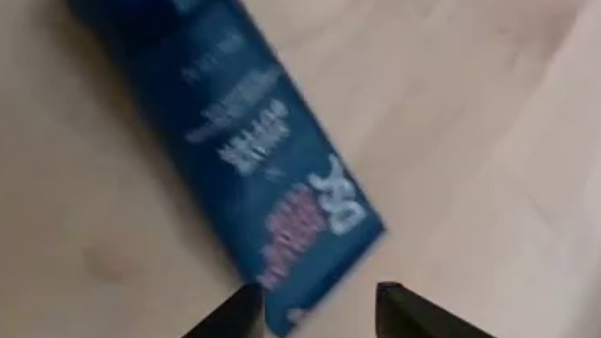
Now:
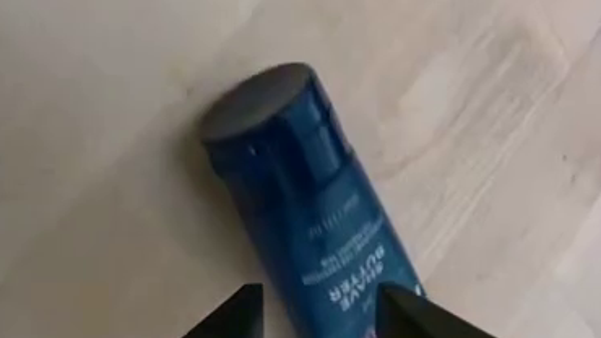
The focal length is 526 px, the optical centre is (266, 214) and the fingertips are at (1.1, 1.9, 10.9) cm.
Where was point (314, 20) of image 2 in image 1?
out of view
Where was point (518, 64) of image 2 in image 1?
out of view
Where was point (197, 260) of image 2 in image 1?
[75, 129]
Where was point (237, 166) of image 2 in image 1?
[95, 4]
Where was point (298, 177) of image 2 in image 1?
[155, 5]
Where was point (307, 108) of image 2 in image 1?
out of view
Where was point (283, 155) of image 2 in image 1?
out of view
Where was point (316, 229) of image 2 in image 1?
[191, 71]
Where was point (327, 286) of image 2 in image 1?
[216, 144]
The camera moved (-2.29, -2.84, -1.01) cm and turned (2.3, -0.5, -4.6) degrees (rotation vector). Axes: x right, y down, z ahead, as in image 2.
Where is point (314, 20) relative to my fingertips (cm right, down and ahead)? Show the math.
Match in image 1: out of view, so can't triangulate
Estimated depth ≈ 13.9 cm
Right of the camera = (x − centre x) × depth / focal length = (314 − 266) × 13.9 / 526 = 1.3 cm
Down from the camera = (y − centre y) × depth / focal length = (20 − 214) × 13.9 / 526 = -5.1 cm
Offset = (right, down, depth) − fingertips = (1.3, -5.1, 13.9) − (1.1, 1.9, 10.9) = (0.2, -7.0, 3.0) cm
Would closing now pinch that exact spot? no
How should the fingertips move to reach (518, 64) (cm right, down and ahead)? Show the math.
Match in image 1: out of view, so can't triangulate
Estimated depth ≈ 17.8 cm
Right of the camera = (x − centre x) × depth / focal length = (518 − 266) × 17.8 / 526 = 8.5 cm
Down from the camera = (y − centre y) × depth / focal length = (64 − 214) × 17.8 / 526 = -5.1 cm
Offset = (right, down, depth) − fingertips = (8.5, -5.1, 17.8) − (1.1, 1.9, 10.9) = (7.4, -7.0, 6.9) cm
Would closing now pinch that exact spot? no
